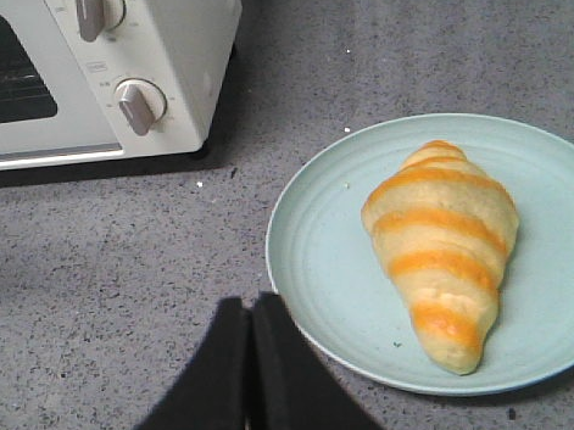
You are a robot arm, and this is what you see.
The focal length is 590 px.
(1) the depth at pixel x=491, y=224, in cm? Roughly is fine. Format: JSON
Solution: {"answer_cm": 32}
(2) Which of the two, pixel x=92, y=219 or pixel x=461, y=426, is further from the camera? Format: JSON
Solution: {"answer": "pixel x=92, y=219"}
(3) What is the direct line distance between pixel x=549, y=353 and pixel x=92, y=219, in cm? Roughly is fine. Format: JSON
Solution: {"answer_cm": 32}
(4) Estimate the camera's range to pixel x=549, y=353. Answer in cm. Roughly is fine. Format: JSON
Solution: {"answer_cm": 30}
(5) Camera distance of pixel x=294, y=145, in cm? Roughly is fine. Format: JSON
Solution: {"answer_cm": 46}
(6) Compute the depth of pixel x=267, y=151 in camera coordinates. Answer in cm. Roughly is fine. Format: JSON
Solution: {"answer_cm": 46}
(7) What's the z-distance of pixel x=60, y=208 from the camera, in cm? Roughly is fine. Format: JSON
Solution: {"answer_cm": 46}
